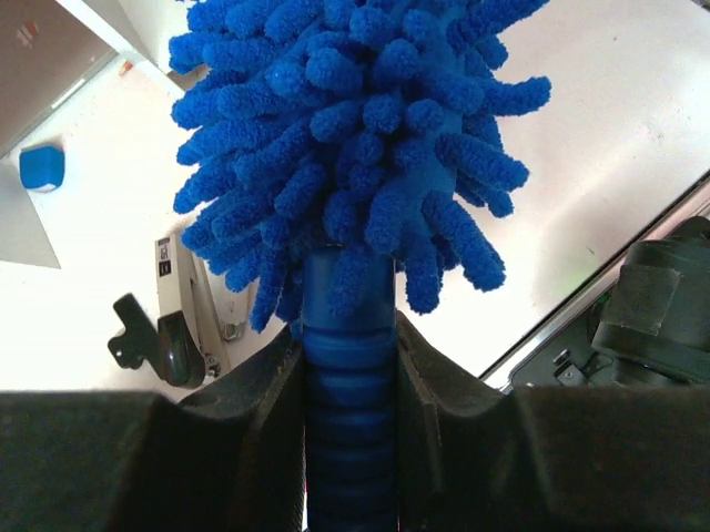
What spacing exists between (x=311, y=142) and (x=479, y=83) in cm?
4.4

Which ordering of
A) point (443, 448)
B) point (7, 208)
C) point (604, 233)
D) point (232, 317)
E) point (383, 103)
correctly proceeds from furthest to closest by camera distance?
point (7, 208) → point (232, 317) → point (604, 233) → point (383, 103) → point (443, 448)

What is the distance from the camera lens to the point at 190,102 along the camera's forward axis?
0.110 m

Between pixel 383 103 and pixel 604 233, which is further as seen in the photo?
pixel 604 233

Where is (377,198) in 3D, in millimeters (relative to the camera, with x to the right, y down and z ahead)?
(5, -16, 103)

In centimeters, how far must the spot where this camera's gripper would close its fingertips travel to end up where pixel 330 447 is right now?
4.9

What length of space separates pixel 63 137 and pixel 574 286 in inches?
22.25

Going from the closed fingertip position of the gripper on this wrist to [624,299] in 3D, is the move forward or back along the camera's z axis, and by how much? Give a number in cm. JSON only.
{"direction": "forward", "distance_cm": 9.3}

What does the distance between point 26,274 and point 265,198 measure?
51.6cm

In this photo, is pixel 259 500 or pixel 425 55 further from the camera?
pixel 425 55

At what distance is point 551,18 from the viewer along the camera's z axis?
0.393 metres

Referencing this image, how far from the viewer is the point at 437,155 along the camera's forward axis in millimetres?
107

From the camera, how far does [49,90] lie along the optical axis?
503 millimetres

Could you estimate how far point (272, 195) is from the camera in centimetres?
10.8

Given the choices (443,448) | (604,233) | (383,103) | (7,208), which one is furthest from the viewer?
(7,208)

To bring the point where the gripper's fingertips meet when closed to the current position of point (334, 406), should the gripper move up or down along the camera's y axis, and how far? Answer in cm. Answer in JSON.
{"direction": "down", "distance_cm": 1.8}

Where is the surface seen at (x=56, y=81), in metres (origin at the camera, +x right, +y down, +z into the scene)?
(-0.349, -0.215, 0.502)

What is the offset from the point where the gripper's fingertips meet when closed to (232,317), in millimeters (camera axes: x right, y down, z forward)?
(-116, 32, 268)

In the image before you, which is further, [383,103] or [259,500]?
[383,103]

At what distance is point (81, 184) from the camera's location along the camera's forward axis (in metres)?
0.487

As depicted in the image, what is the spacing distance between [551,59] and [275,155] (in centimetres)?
38.1

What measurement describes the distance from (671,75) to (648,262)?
229 millimetres

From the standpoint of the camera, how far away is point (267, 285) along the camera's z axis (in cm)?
12.0

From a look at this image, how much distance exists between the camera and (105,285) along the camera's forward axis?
1.512 feet

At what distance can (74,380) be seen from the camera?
1.487ft

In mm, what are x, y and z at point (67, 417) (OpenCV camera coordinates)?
(-22, 12, 33)

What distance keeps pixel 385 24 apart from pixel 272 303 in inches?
2.99
